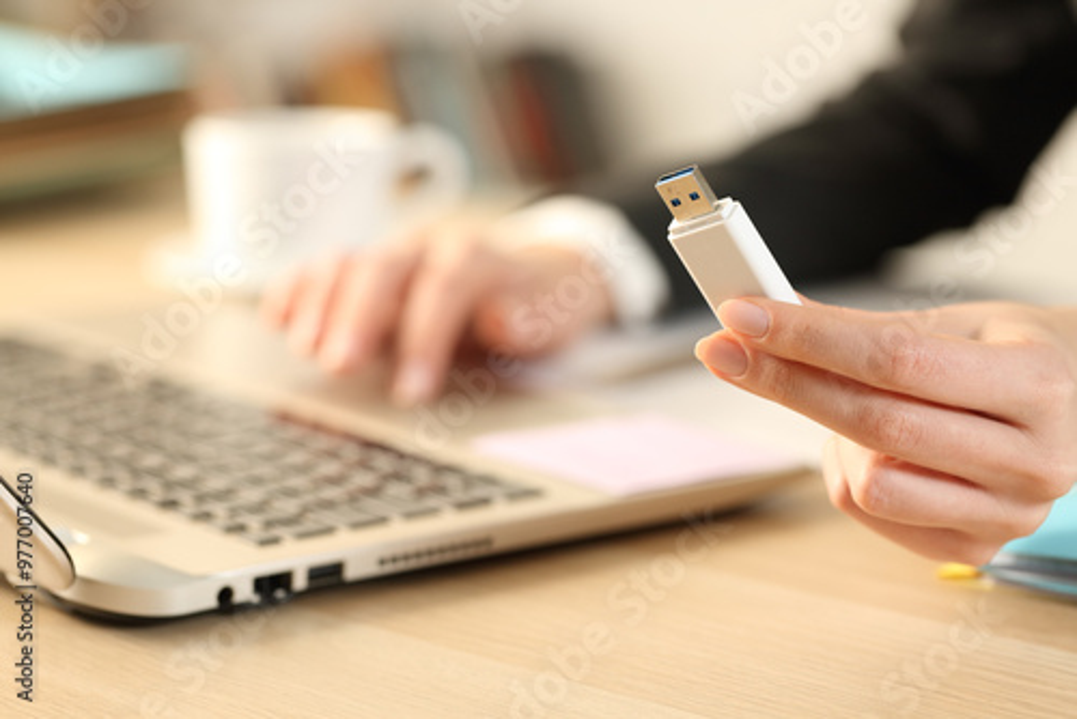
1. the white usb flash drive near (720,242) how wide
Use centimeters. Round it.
2 centimeters
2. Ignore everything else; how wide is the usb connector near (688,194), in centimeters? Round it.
1 centimeter
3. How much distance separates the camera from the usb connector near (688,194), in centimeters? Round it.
50 centimeters
